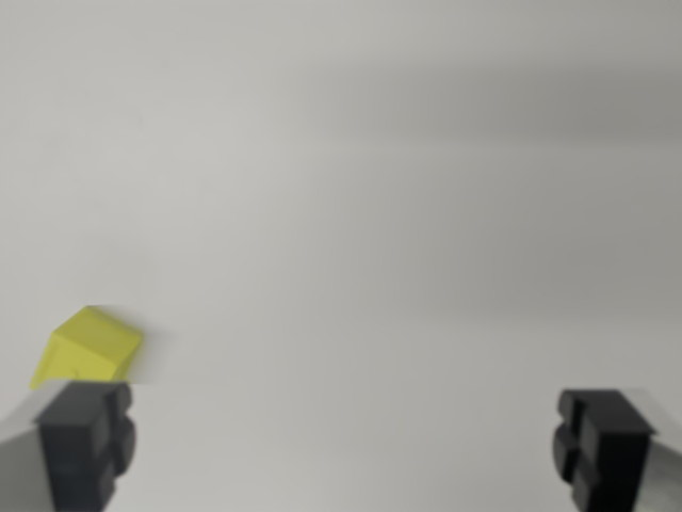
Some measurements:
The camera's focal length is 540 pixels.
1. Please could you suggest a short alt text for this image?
Yellow angular object near an open gripper
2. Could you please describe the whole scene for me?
The view looks onto a plain, pale grey surface that is mostly empty, with soft shading across it. A yellow, angular object sits towards the left, partly hidden behind one of the dark gripper fingers. The two gripper fingers reach in from the lower left and lower right corners.
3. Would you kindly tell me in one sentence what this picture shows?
It shows a yellow, faceted object on a plain pale grey surface, seen between and beyond the two dark fingers of a gripper.
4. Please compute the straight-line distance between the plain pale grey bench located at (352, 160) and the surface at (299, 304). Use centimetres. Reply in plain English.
The straight-line distance between the plain pale grey bench located at (352, 160) and the surface at (299, 304) is 12.8 cm.
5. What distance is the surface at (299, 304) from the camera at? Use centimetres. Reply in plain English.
From where the picture was taken, the surface at (299, 304) is about 45.4 cm away.
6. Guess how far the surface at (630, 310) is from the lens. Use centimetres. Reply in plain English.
From where the picture was taken, the surface at (630, 310) is about 44.9 cm away.
